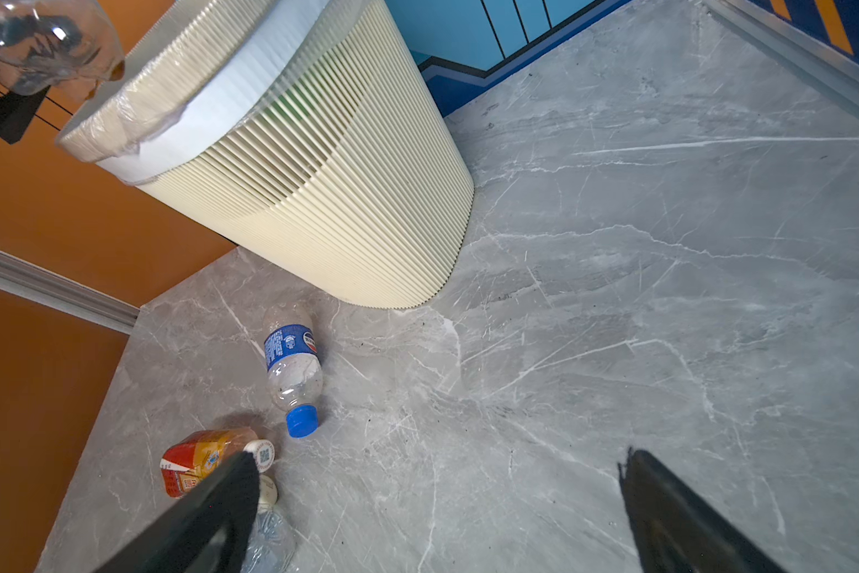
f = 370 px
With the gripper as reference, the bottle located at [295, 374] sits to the left.
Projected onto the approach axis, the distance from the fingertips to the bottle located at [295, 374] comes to 247 mm.
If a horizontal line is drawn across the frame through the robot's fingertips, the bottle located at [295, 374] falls above it.
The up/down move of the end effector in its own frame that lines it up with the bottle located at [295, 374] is 200 mm down.
